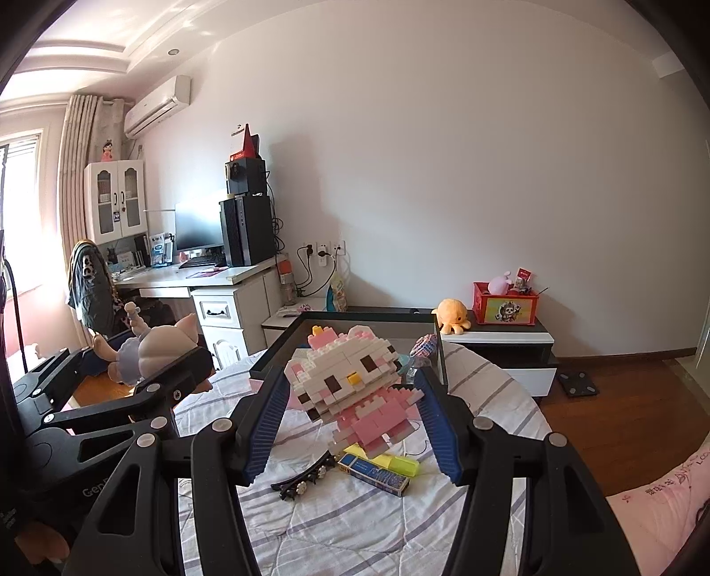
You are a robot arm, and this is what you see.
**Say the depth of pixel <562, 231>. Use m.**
Relative to the camera, pixel <562, 231> sits at a depth of 1.17 m.

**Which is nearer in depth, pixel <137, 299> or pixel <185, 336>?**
Weighing pixel <137, 299> against pixel <185, 336> for camera distance, the nearer is pixel <185, 336>.

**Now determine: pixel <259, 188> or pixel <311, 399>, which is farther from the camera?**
Of the pair pixel <259, 188> and pixel <311, 399>, the one farther out is pixel <259, 188>.

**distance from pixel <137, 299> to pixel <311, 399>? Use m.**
The vector from pixel <137, 299> to pixel <311, 399> has a length of 1.94 m.

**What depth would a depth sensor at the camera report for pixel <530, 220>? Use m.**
Pixel <530, 220> is at a depth of 1.22 m.

